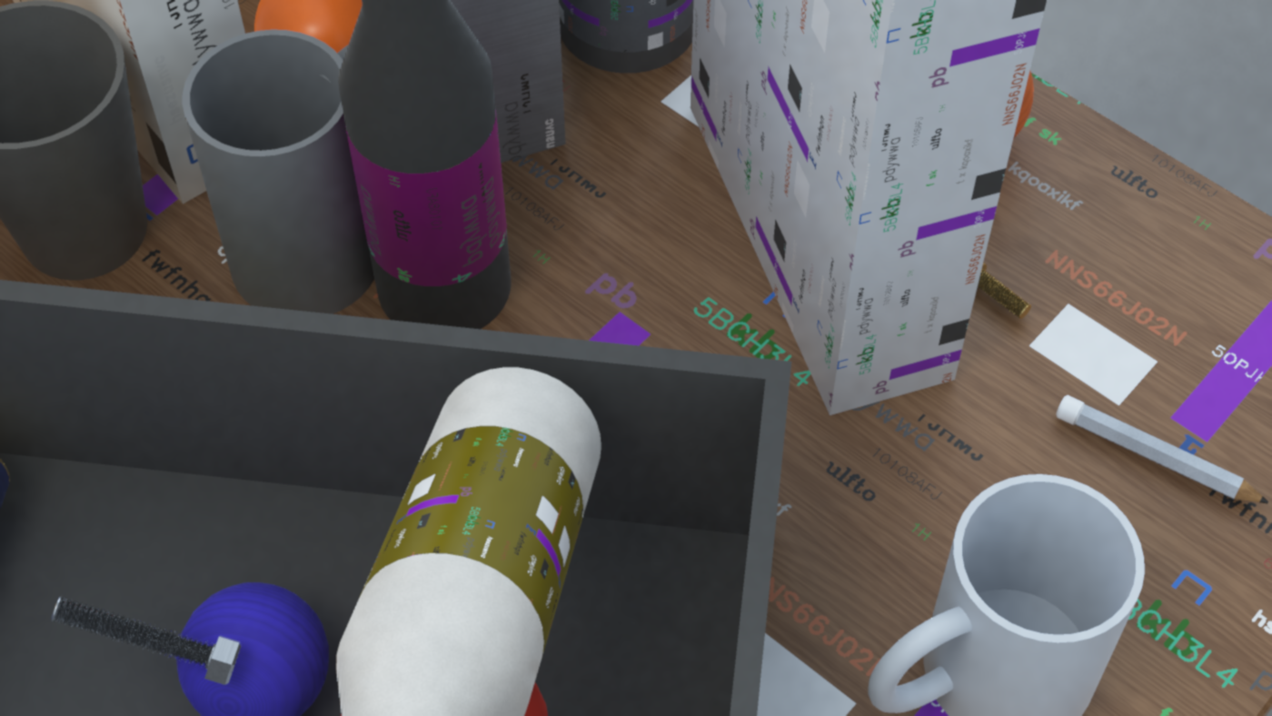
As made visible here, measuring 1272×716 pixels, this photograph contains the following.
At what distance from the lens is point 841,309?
2.575ft

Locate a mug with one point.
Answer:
(284,192)

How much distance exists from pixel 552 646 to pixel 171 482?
17.8 centimetres

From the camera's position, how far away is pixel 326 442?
791 millimetres

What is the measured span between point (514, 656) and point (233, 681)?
0.18 metres

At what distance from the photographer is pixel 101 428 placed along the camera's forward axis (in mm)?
804

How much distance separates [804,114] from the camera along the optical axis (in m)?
0.76

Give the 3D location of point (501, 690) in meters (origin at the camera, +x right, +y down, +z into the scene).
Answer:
(-0.040, 0.098, 0.580)

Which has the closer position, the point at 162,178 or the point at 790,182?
the point at 790,182

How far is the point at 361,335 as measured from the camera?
72.3cm

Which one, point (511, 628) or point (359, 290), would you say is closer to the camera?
point (511, 628)

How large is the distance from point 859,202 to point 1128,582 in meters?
0.17

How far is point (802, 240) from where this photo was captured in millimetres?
813

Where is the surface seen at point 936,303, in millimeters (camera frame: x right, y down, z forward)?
(121, -22, 798)

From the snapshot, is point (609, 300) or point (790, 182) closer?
point (790, 182)

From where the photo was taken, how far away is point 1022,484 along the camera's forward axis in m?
0.72

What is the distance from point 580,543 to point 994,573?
0.548ft

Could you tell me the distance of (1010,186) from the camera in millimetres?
915
